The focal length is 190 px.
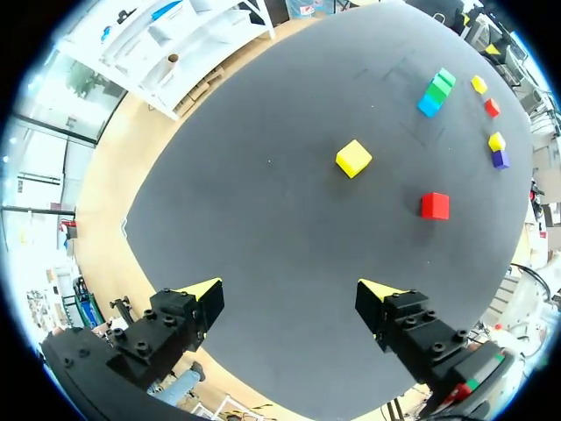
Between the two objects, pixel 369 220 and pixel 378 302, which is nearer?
pixel 378 302

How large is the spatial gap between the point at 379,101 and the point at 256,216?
9.95 inches

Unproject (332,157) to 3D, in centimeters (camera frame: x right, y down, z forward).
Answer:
(5.7, -7.4, 22.8)

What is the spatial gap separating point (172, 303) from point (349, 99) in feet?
0.992

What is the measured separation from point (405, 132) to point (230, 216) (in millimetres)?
283

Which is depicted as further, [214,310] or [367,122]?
[367,122]

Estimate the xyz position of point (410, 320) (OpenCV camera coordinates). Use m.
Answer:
(0.051, 0.044, 0.055)

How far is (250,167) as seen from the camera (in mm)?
246

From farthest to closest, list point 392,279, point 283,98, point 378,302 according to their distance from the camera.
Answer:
point 283,98
point 392,279
point 378,302

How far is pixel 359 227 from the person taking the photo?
21.8 cm

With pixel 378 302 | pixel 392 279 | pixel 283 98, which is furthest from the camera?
pixel 283 98

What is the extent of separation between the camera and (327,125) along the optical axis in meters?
0.231

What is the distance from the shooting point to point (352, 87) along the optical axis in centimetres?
22.6

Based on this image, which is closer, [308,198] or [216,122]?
[308,198]

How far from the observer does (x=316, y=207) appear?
0.751ft

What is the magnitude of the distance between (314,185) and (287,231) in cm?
6.8

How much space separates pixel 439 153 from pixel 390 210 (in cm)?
13.3

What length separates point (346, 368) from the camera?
20.8 centimetres

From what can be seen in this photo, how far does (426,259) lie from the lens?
0.652 ft

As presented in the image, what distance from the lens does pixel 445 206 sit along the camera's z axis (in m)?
0.171

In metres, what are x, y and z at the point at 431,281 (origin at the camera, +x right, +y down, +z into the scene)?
(0.206, 0.097, 0.194)

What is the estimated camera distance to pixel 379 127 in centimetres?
21.8

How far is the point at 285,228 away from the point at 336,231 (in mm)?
64
